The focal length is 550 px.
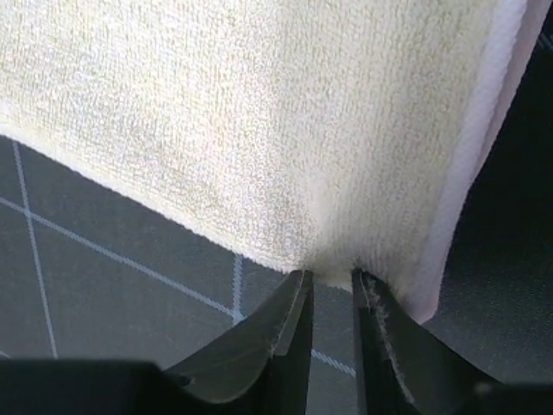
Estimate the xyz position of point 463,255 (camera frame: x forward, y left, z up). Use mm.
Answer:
(134, -47, -12)

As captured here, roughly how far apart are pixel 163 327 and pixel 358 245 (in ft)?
0.363

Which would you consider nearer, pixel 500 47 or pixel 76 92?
pixel 500 47

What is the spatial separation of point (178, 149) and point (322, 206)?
0.156 ft

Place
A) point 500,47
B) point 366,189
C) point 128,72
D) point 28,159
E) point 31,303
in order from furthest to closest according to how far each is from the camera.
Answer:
1. point 31,303
2. point 28,159
3. point 128,72
4. point 366,189
5. point 500,47

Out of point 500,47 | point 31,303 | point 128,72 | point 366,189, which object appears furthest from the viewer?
point 31,303

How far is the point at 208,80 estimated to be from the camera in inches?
5.79

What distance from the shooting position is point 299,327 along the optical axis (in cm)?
10.9

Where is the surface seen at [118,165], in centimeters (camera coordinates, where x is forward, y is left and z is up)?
(17.8, 4.8, 1.3)

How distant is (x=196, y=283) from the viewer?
0.198 metres

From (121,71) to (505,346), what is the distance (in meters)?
0.130

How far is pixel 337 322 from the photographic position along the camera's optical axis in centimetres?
16.7

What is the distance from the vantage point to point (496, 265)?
0.130 meters

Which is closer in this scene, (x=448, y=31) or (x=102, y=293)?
(x=448, y=31)

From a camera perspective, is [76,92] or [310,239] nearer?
[310,239]

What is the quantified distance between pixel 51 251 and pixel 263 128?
0.143m

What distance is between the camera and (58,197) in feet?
0.743

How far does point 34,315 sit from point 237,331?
211 mm

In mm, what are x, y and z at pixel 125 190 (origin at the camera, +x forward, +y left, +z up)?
(181, 47, 5)

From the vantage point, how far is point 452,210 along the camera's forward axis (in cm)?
12.2

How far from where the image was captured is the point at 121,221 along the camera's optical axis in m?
0.209

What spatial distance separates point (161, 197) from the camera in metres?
0.173
